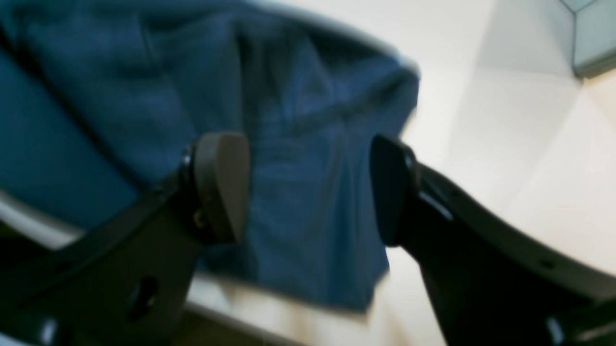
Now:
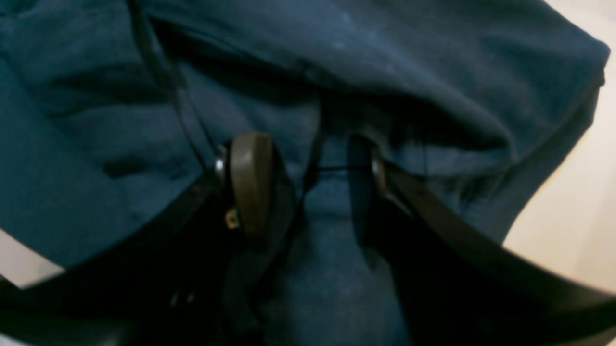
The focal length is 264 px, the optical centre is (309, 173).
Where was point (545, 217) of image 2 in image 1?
hidden
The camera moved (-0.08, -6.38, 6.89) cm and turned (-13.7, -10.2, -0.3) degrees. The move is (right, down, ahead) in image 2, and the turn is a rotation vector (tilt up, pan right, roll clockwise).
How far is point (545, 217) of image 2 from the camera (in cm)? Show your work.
In image 1: hidden, so can't triangulate
Depth: about 14.4 cm
